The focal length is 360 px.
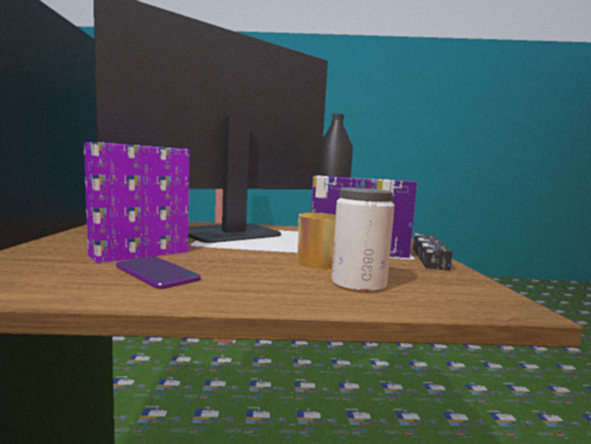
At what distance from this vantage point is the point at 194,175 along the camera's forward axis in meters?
0.83

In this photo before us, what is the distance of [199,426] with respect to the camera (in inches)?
58.93

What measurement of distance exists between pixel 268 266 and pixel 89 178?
33.3cm

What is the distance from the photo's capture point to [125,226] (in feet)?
2.03

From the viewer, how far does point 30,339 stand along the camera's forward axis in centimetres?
74.1

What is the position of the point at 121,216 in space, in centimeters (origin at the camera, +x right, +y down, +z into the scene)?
(-29.5, -0.9, 61.3)

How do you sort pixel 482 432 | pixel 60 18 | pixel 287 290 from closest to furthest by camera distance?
pixel 287 290 < pixel 60 18 < pixel 482 432

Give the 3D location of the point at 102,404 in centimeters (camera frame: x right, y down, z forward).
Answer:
(-57.5, 54.5, 108.2)

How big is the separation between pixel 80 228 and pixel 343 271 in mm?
704

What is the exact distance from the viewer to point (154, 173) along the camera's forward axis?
640 millimetres

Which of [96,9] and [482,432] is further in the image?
[482,432]

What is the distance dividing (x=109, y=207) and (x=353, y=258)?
0.41m

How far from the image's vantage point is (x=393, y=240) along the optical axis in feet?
2.44

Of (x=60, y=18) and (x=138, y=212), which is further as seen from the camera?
(x=60, y=18)

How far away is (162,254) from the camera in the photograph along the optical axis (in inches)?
26.37

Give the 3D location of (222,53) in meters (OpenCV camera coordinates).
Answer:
(-0.167, -0.383, 0.824)

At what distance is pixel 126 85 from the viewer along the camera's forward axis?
2.337 feet

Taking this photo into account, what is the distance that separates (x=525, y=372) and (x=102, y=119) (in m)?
2.40

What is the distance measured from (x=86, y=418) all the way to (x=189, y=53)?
3.218 feet

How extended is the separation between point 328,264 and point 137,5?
618 millimetres

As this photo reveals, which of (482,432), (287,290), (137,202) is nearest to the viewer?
(287,290)

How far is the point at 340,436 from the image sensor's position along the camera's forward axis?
1.49 meters
